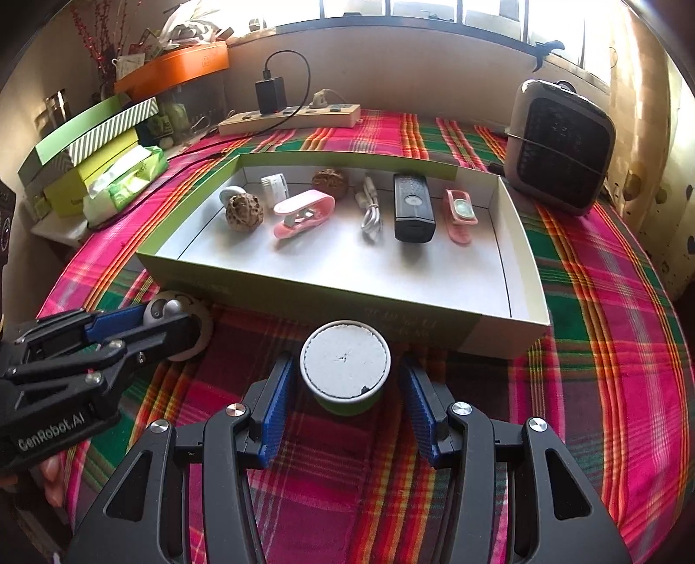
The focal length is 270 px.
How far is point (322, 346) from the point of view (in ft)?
0.334

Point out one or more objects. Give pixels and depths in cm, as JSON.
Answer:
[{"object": "box", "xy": [516, 260], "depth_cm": 14.1}, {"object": "white-lidded green tub", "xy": [345, 367], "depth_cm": 9.6}, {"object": "shallow green cardboard tray", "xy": [516, 323], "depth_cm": 9.8}]

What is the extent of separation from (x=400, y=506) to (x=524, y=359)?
100 millimetres

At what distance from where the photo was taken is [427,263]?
0.544ft

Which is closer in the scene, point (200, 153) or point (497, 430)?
point (497, 430)

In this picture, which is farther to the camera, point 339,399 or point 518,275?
point 518,275

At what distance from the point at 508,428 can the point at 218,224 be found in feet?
0.763

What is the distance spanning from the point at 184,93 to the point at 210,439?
0.620m

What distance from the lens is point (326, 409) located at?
0.104m

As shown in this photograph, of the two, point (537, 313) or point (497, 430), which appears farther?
point (537, 313)

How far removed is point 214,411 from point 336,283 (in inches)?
3.94

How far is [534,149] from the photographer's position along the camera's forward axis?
184 mm

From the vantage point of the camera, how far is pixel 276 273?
0.166m

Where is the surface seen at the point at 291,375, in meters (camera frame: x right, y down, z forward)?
(-0.023, 0.036, 0.109)

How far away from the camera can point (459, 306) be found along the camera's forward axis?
145 mm

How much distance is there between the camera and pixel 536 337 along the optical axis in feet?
0.334

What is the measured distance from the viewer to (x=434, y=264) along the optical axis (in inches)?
6.50

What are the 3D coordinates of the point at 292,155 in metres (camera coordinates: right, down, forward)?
(-0.047, -0.122, 0.214)
